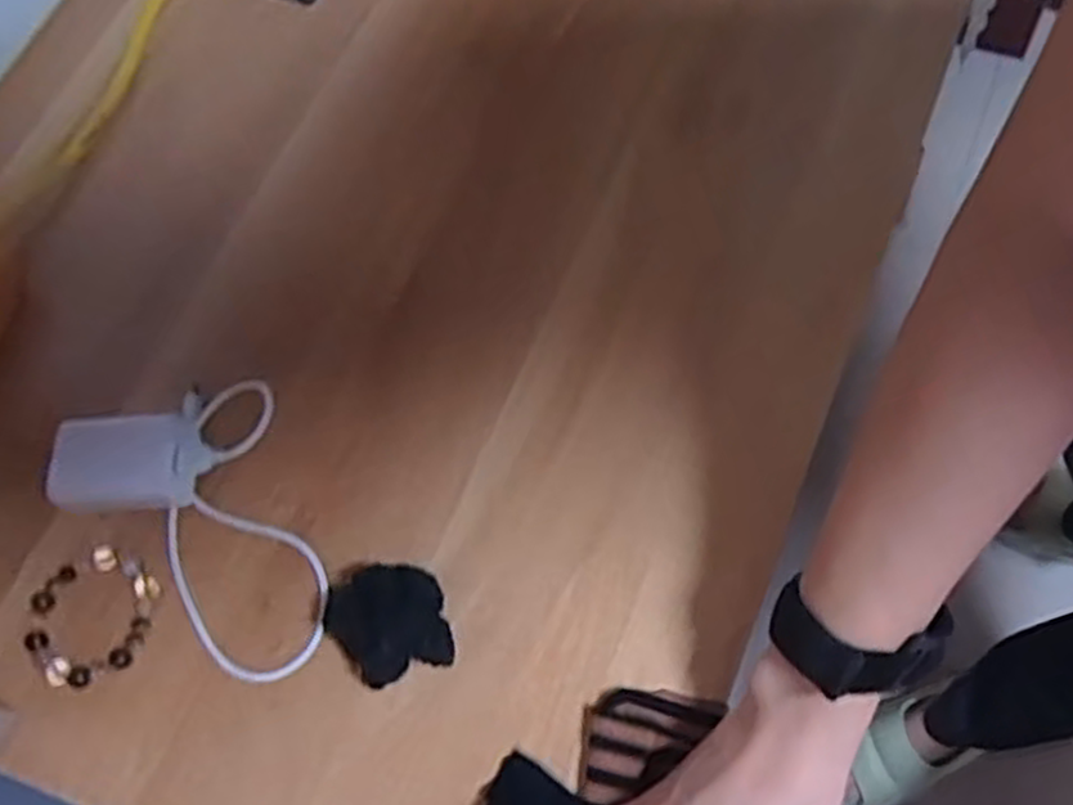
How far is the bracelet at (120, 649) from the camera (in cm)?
45.7
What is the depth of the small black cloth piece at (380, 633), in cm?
44.2
